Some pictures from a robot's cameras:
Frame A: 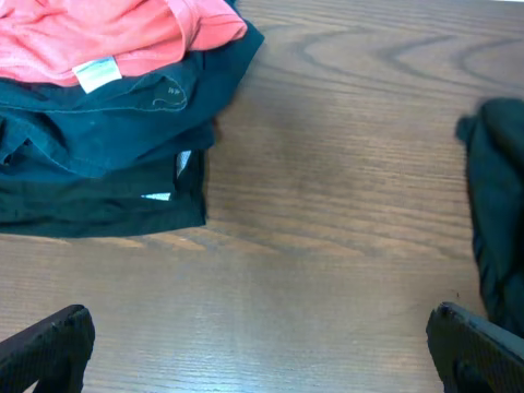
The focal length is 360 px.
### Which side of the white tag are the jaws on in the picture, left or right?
Right.

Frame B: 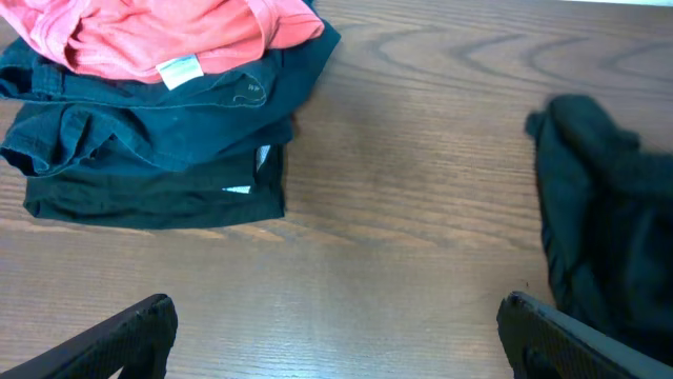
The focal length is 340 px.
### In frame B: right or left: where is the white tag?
Left.

